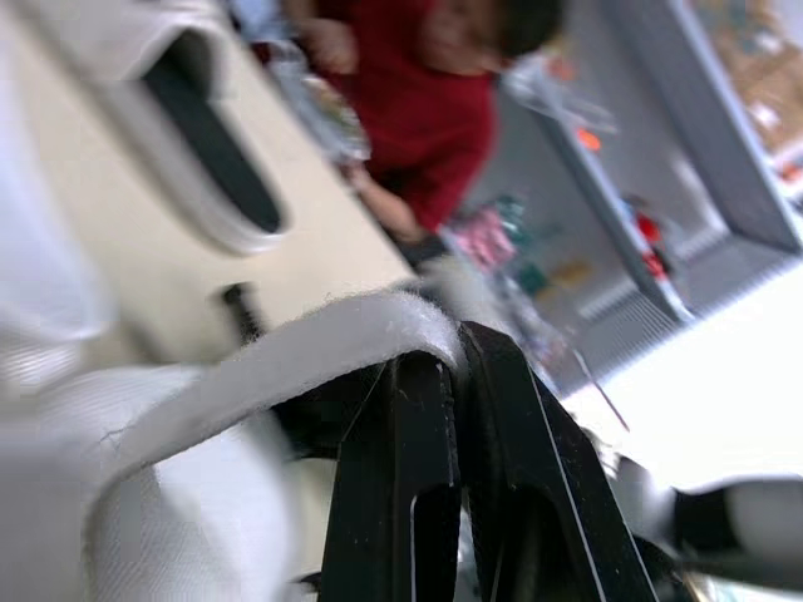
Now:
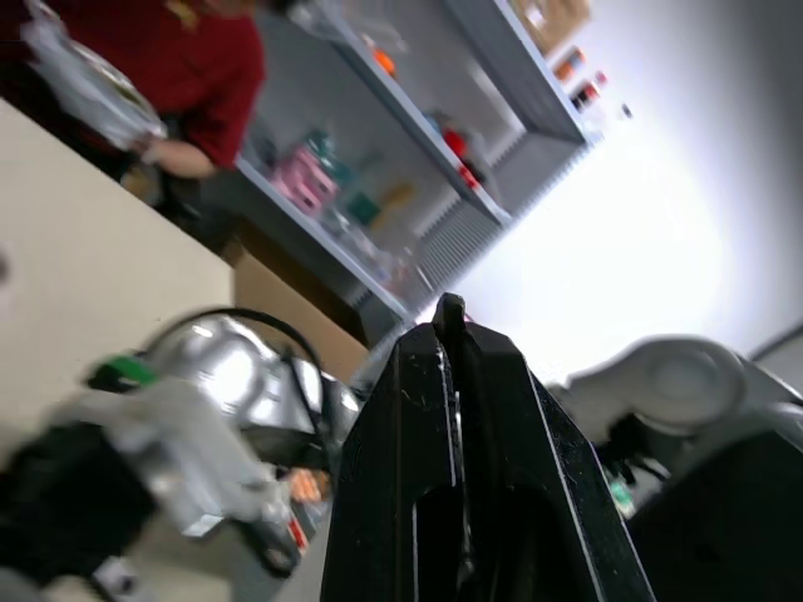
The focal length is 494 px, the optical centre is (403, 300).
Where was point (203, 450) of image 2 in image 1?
hidden
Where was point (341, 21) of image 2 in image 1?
[556, 98]
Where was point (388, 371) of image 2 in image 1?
on the gripper
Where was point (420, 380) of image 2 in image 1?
on the gripper
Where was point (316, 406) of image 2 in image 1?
hidden
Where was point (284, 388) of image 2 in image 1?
hidden
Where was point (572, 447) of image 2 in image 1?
on the gripper
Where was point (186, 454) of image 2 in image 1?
hidden
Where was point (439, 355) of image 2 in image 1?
on the gripper
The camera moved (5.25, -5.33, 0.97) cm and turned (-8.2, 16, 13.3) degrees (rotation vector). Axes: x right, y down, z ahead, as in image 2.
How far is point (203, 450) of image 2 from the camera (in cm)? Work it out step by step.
In image 1: hidden, so can't triangulate
Depth by eye: about 14.8 cm
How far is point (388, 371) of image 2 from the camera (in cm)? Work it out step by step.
In image 1: it moves with the camera, so can't triangulate
Depth by eye: about 7.6 cm
